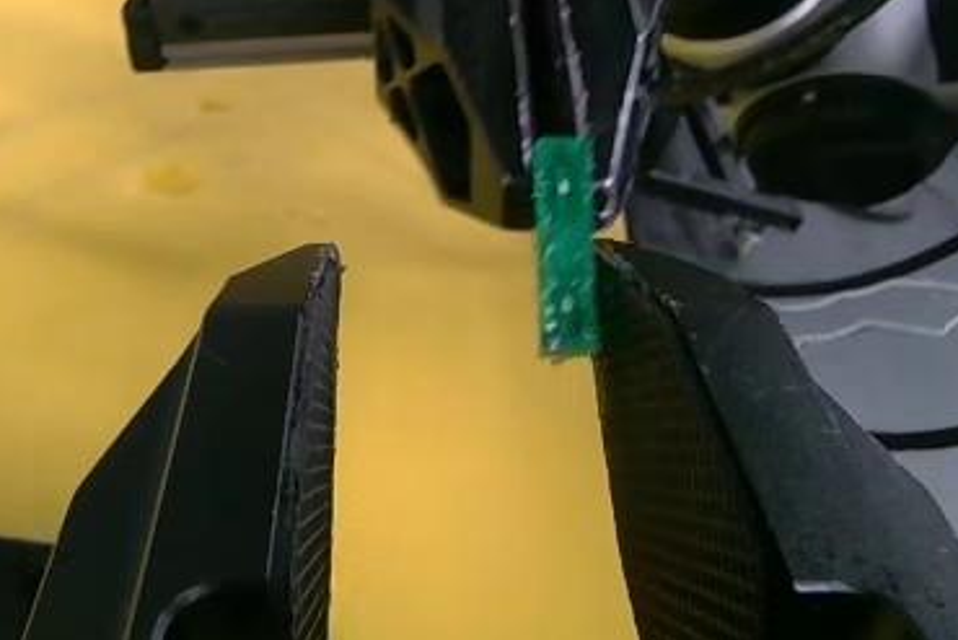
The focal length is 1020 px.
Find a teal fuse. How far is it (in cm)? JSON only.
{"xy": [563, 161], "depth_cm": 9.2}
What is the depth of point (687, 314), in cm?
7.5
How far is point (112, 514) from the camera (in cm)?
6.4
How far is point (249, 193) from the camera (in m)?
0.336
